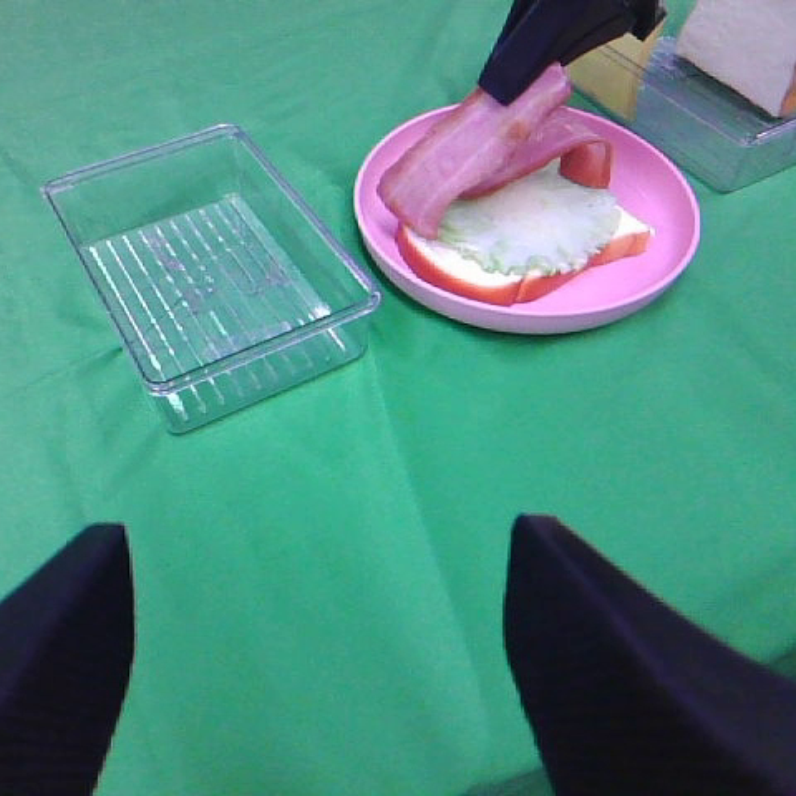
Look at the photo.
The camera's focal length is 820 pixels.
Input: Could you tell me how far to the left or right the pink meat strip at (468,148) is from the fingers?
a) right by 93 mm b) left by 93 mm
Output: a)
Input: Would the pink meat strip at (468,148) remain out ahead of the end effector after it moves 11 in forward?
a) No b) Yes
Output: b)
